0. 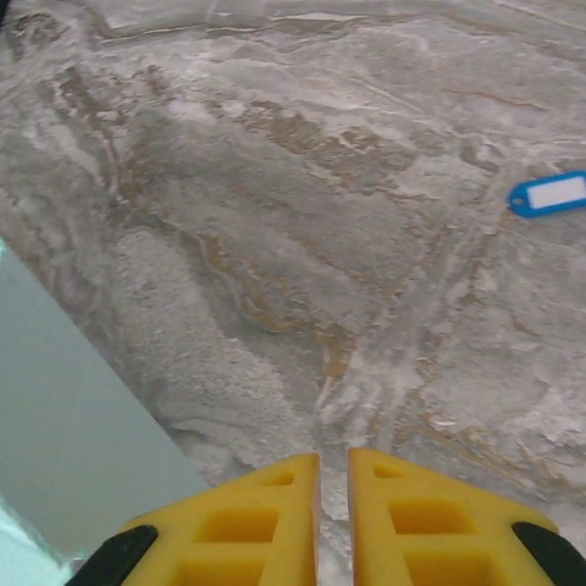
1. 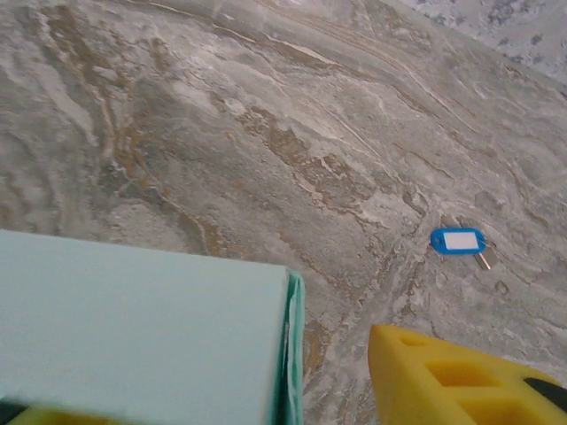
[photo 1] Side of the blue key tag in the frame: right.
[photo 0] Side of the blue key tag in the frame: right.
